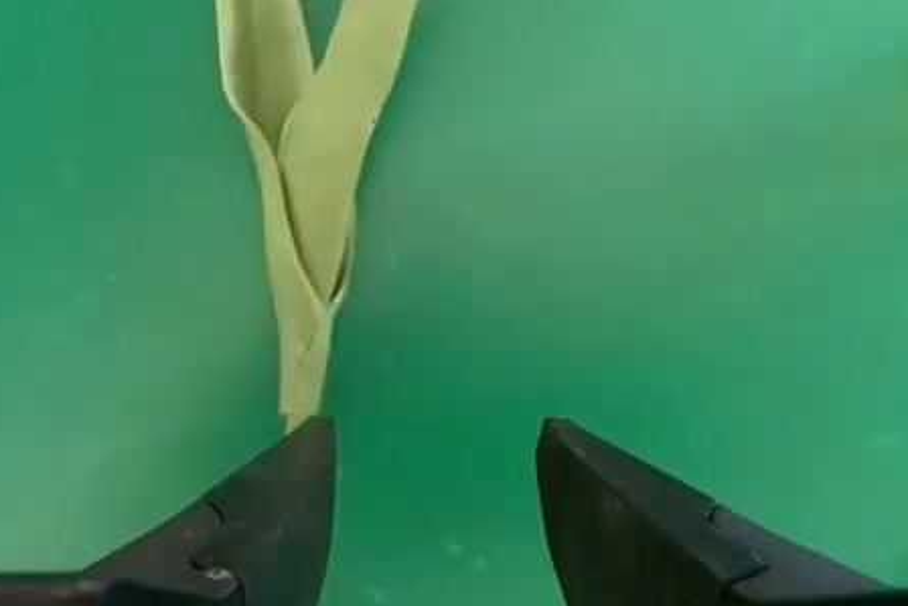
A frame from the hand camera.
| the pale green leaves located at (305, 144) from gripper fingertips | 66 mm |
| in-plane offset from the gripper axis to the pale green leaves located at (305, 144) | 25 mm left; 46 mm up |
